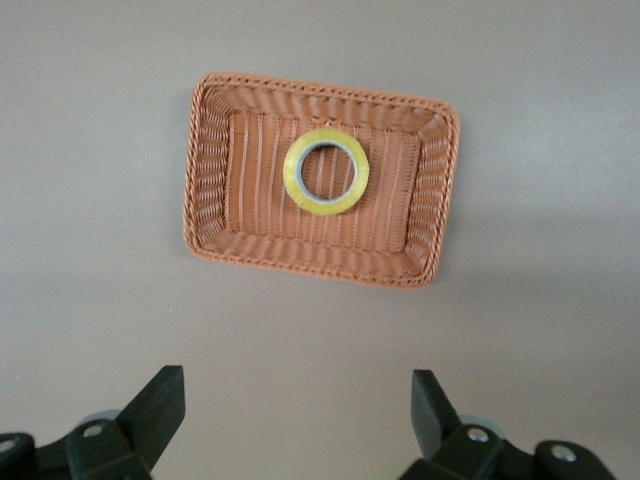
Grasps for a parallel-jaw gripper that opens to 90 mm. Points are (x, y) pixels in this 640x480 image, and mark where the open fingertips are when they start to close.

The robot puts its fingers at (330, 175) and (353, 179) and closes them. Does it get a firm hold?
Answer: No

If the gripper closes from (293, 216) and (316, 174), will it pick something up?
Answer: Yes

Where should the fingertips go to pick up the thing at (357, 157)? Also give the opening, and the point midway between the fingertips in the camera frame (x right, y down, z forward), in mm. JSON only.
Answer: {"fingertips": [[301, 213], [317, 186]], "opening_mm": 45, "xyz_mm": [-20, -64, 560]}

